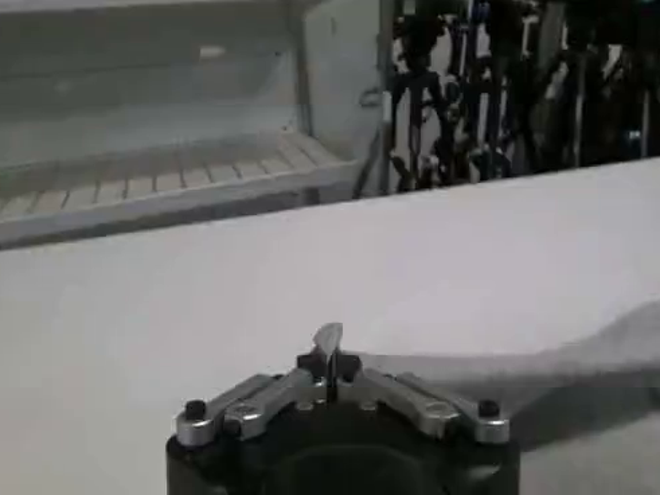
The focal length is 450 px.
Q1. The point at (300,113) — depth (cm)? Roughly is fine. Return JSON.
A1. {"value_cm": 125}

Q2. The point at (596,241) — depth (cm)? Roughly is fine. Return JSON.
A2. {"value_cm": 47}

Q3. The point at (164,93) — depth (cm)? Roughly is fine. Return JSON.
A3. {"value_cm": 112}

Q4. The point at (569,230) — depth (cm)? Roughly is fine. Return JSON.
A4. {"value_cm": 50}

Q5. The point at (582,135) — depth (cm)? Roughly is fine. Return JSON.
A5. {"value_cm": 132}

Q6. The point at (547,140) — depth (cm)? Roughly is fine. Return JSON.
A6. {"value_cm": 147}

